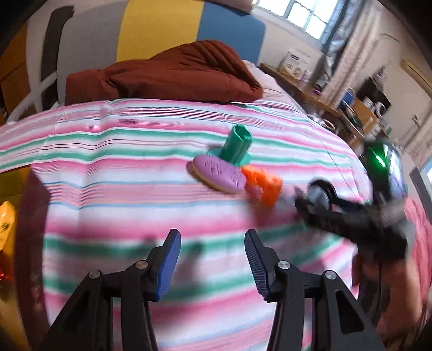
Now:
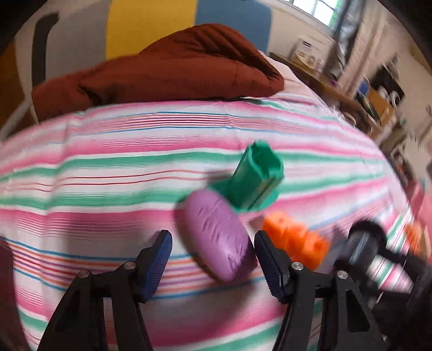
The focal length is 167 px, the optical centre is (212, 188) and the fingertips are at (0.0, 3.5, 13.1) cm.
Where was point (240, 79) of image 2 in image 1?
[232, 89]
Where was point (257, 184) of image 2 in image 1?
[238, 146]
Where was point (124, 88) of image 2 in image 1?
[148, 86]
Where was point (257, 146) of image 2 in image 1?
[238, 128]
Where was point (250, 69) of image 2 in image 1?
[239, 81]
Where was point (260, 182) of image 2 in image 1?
[239, 145]
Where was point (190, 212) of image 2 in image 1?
[199, 164]
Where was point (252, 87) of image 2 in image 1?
[239, 95]
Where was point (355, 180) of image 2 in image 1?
[317, 163]
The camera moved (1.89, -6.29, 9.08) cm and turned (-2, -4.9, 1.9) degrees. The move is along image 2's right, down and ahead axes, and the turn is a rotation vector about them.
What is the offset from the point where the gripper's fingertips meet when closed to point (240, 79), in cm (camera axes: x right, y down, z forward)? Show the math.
Same point in image 1: (232, 89)
Lens distortion: too large to triangulate
Depth: about 21.2 cm
Right of the camera: about 4.3 cm
Down from the camera: about -16.5 cm
Offset = (right, down, depth) - fingertips = (4.3, -16.5, 21.2) - (0.0, 3.5, 13.1) = (4.3, -20.0, 8.1) cm
If I closed now, would that point be between the fingertips? no
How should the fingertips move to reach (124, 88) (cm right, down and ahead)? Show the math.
Same point in image 1: (148, 86)
Lens distortion: too large to triangulate
Depth: about 19.2 cm
Right of the camera: about -13.4 cm
Down from the camera: about -15.2 cm
Offset = (right, down, depth) - fingertips = (-13.4, -15.2, 19.2) - (0.0, 3.5, 13.1) = (-13.4, -18.7, 6.1) cm
If I closed now, would that point be between the fingertips? no
